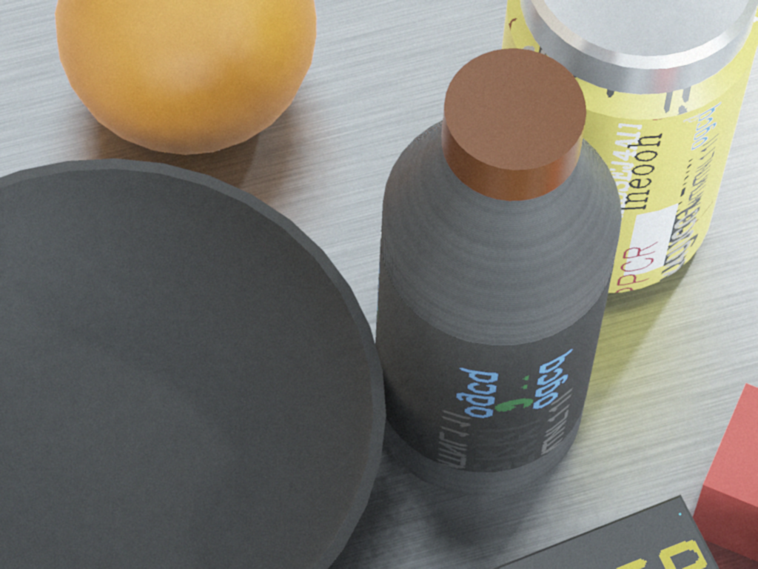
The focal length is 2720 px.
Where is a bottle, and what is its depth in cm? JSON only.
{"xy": [494, 278], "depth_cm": 59.0}
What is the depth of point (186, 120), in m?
0.689
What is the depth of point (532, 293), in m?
0.593
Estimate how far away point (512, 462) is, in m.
0.667
